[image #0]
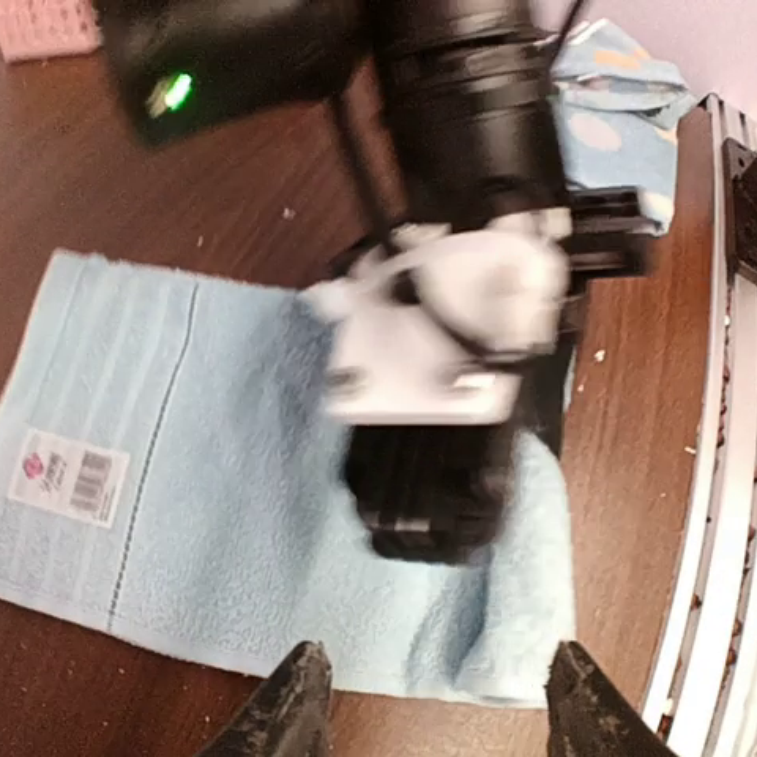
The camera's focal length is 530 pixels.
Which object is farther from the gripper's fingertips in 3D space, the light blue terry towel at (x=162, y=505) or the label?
the label
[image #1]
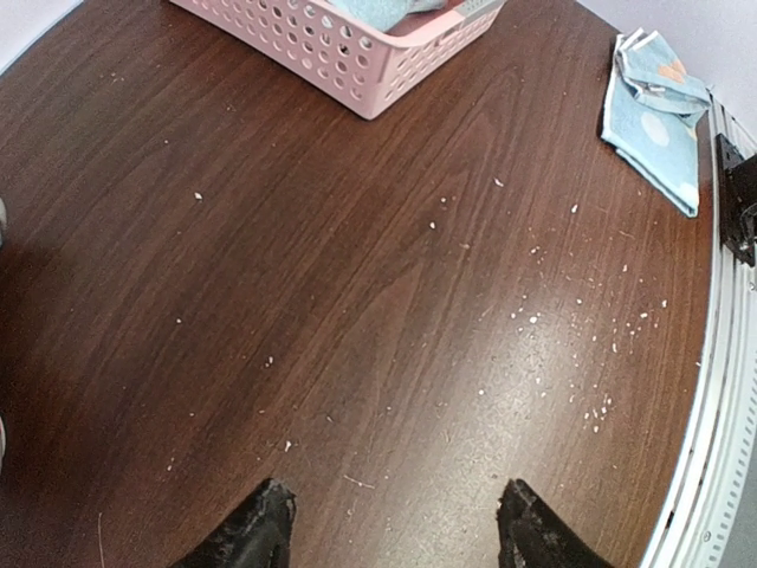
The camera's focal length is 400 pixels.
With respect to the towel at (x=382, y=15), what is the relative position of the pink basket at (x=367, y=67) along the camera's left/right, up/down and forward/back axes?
0.9 cm to the left / 6.1 cm down / 2.1 cm back
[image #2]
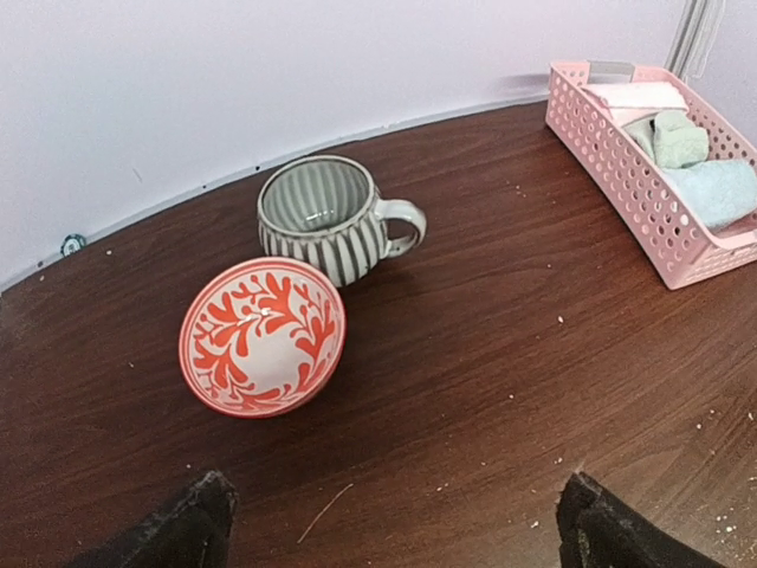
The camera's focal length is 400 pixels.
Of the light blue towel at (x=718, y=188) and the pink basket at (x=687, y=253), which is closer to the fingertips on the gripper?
the pink basket
